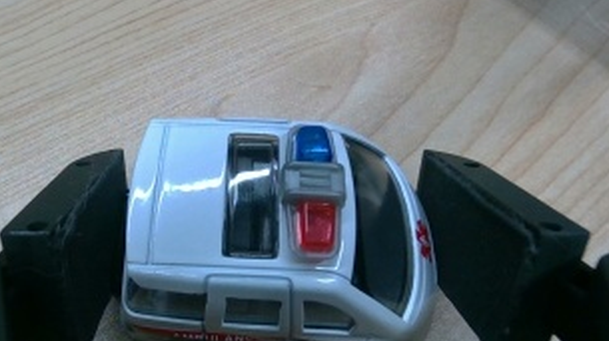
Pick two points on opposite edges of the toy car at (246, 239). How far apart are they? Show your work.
True size ≈ 5.9 cm
Opposite edges: (127, 232), (432, 250)
Size in the image = √((432 - 127)² + (250 - 232)²) = 306 px
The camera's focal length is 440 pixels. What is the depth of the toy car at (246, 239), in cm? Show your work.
Depth = focal length × true size / size in the image = 440 × 5.9 / 306 = 8.5 cm
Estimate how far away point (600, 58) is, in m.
0.131
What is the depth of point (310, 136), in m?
0.088
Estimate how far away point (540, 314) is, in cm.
6.9
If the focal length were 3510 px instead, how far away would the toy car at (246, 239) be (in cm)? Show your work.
Depth = focal length × true size / size in the image = 3510 × 5.9 / 306 = 67.7 cm
